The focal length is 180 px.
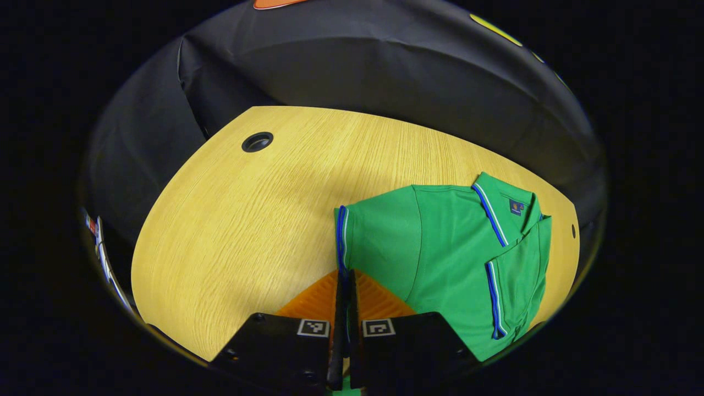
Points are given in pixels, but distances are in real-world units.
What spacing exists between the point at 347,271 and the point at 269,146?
223mm

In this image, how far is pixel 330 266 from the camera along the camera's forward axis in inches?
5.70

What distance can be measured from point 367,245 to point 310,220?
0.205ft

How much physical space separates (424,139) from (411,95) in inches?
3.77

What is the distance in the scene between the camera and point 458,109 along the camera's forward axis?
0.735 ft

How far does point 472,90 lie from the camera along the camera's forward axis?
7.07 inches

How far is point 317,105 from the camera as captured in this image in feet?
1.017

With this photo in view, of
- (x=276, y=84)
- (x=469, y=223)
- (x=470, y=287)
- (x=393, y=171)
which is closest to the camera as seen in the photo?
(x=470, y=287)

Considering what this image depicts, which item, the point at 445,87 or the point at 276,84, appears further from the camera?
the point at 276,84

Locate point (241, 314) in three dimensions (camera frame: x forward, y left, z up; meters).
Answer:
(0.109, 0.104, -0.120)

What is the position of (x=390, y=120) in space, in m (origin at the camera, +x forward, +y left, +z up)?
(0.278, -0.071, 0.167)

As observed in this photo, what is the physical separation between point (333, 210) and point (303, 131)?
16.8 cm

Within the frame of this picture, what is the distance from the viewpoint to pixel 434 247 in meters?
0.150

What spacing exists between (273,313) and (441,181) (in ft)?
0.818

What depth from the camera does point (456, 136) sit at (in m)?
0.276

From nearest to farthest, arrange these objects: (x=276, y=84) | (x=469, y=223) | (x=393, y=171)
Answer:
(x=469, y=223) → (x=393, y=171) → (x=276, y=84)

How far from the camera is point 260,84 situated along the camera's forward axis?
27.3 cm

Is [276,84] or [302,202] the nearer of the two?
[302,202]

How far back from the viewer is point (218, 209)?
0.562 ft

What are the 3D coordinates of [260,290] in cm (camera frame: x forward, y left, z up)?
(12.7, 8.2, -9.1)

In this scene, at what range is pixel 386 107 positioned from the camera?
27.5cm

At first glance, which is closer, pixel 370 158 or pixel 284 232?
pixel 284 232

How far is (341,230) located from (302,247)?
4.1cm
